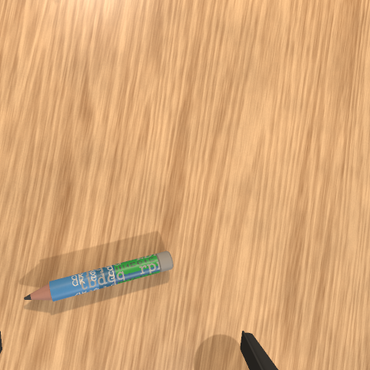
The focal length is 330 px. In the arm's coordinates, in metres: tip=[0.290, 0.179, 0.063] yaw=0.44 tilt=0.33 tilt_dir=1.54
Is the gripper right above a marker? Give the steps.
Marker: at (103, 277)
Where the gripper would land: (99, 275)
Error right in the picture ≈ 0.003 m
Error up in the picture ≈ -0.001 m
Picture right, in the arm's axes = (cos(yaw), sin(yaw)) = (cos(0.44), sin(0.44)) = (0.905, 0.426)
Picture up, in the arm's axes = (-sin(yaw), cos(yaw)) = (-0.426, 0.905)
Move = error right × picture right + error up × picture up = 0.003 × (0.905, 0.426) + (-0.001) × (-0.426, 0.905) = (0.003, 0.000) m
Goal = tip + move = (0.290, 0.179) + (0.003, 0.000) = (0.293, 0.179) m
Length of the move = √(0.003² + 0.000²) = 0.003 m
Lined up (within 0.02 m)? 0.003 < 0.02, so yes
